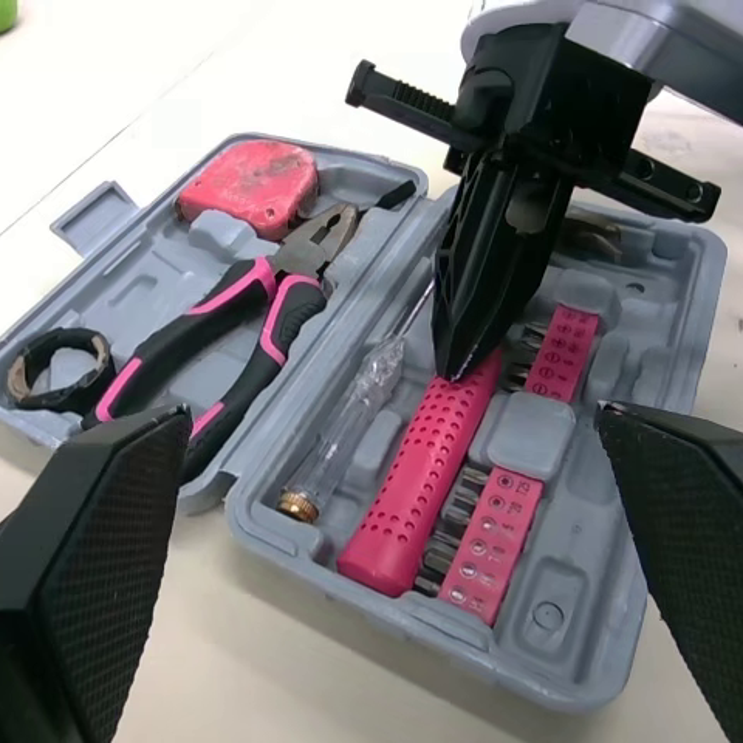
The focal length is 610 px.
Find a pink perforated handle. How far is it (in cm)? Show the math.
Position in the image: (418, 482)
Endpoints: (399, 450), (454, 478)
Size in pixels = sqrt((454 - 399)^2 + (478 - 450)^2) = 62 px
Actual size ≈ 1.9 cm
Depth = focal length * actual size / size in pixels = 610 * 1.9 / 62 = 18.7 cm
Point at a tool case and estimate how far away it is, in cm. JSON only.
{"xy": [561, 612], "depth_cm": 17.1}
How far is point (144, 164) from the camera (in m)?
0.380
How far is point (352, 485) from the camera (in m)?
0.203
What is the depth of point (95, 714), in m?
0.067
